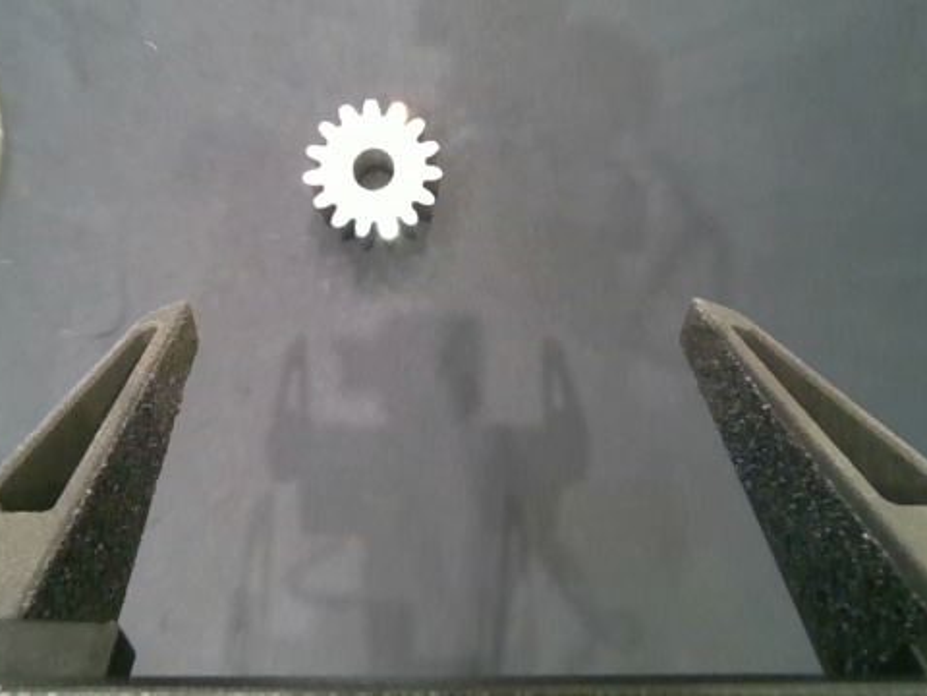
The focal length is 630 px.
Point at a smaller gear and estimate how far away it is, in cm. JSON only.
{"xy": [375, 174], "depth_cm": 24.5}
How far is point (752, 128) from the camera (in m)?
0.252
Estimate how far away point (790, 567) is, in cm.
9.1
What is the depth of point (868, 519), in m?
0.075
